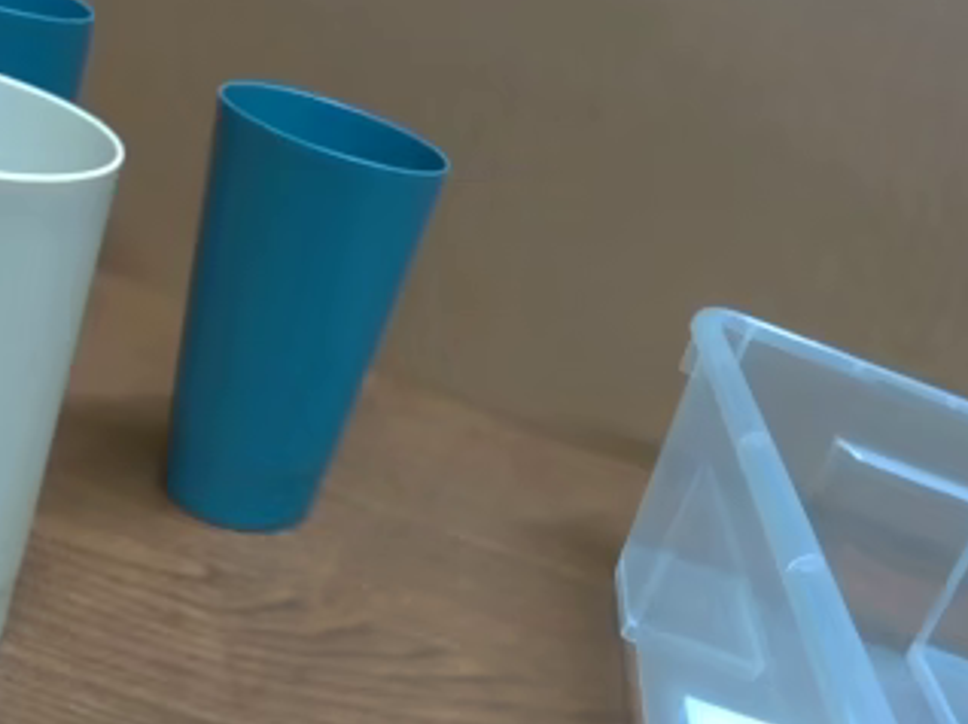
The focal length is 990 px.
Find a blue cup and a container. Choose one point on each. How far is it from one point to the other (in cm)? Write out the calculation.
Blue cup: at (327, 177), depth ≈ 33.7 cm
Container: at (963, 625), depth ≈ 51.5 cm
Offset in the image plane ≈ 35.4 cm
Depth offset = 51.5 - 33.7 = 17.8 cm
Total distance = √(offset in the image plane² + depth offset²) = √(35.4² + 17.8²) = 39.6 cm
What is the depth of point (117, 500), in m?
0.410
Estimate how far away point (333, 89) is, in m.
0.542
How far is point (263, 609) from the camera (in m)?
0.382
